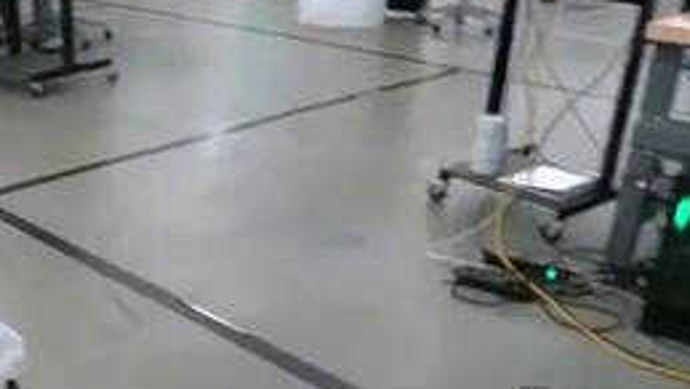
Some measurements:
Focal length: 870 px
I'd like the distance from the camera to the spot at column 603, row 70. (Unit: feet) Digits only.
13.5
Roughly how far is the spot at column 6, row 249 from the spot at column 603, row 273 in the actual scene (feet)? Digits only.
6.7
dist the spot at column 384, row 6 to the spot at column 446, row 337 (feet)? Digits only.
13.5
how about the spot at column 384, row 6, is it farther than 50 ft from the camera
Yes or no?
no
The spot at column 603, row 273 — depth (feet)? Digits only.
10.3
is the spot at column 379, row 46 more distant from the lens than the spot at column 446, row 337
Yes or no?
yes
